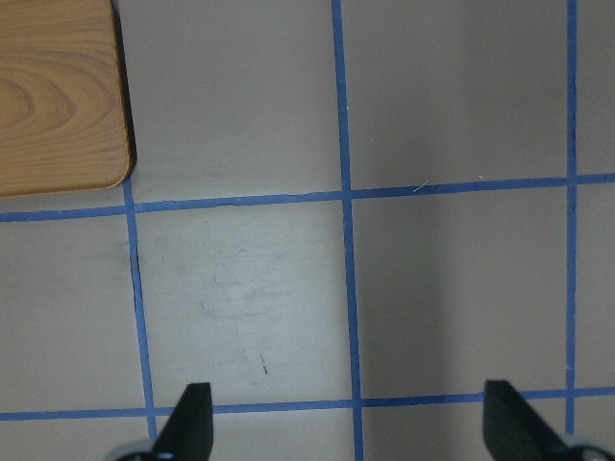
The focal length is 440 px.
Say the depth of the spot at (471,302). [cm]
49.3 cm
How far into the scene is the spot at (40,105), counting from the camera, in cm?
48.2 cm
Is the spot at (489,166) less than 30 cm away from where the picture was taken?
No
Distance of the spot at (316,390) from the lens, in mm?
509 mm
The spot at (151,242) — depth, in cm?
49.7 cm
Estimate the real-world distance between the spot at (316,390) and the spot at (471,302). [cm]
20.1 cm
